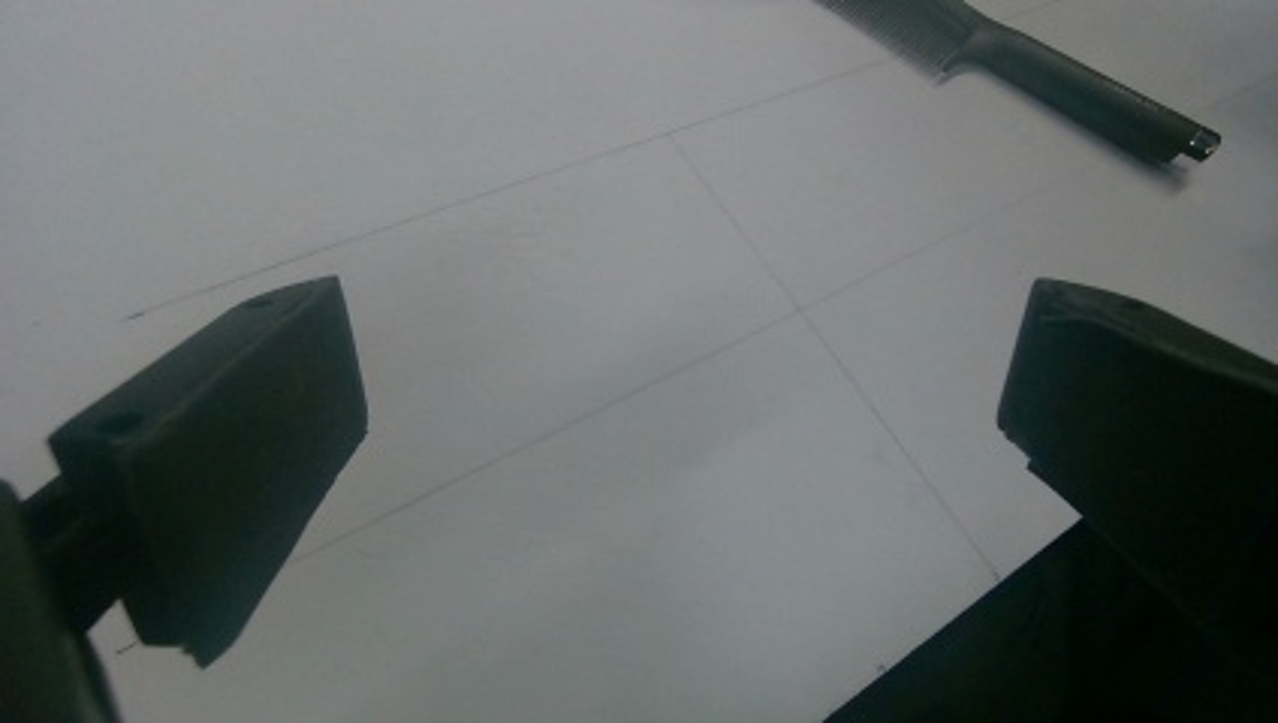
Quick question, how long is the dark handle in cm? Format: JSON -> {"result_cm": 11.1}
